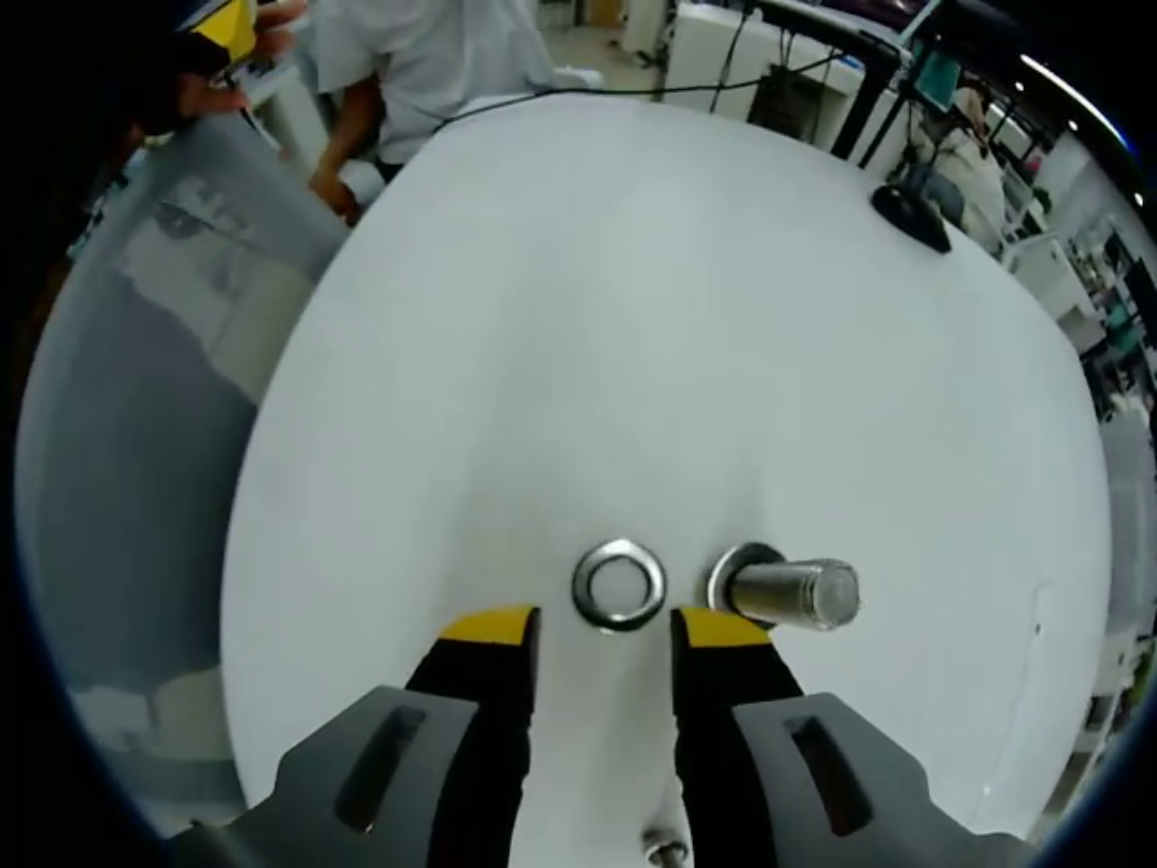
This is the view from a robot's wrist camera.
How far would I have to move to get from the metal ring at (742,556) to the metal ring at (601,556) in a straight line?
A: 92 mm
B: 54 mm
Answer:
B
